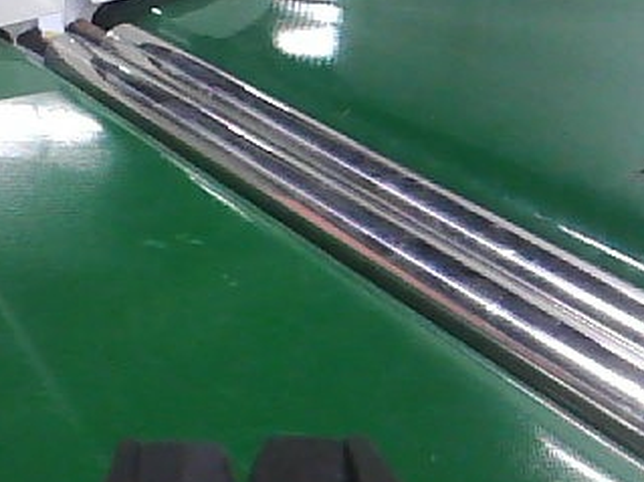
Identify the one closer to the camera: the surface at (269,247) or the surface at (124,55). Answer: Looks like the surface at (269,247).
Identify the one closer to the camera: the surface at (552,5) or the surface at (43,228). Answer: Looks like the surface at (43,228).
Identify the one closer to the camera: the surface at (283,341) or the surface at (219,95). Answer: Looks like the surface at (283,341).
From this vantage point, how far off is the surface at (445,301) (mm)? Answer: It's about 395 millimeters away.
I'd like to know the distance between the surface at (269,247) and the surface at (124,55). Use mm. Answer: Looks like 234 millimeters.
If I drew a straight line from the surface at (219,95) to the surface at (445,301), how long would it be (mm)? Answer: Somewhere around 211 millimeters.
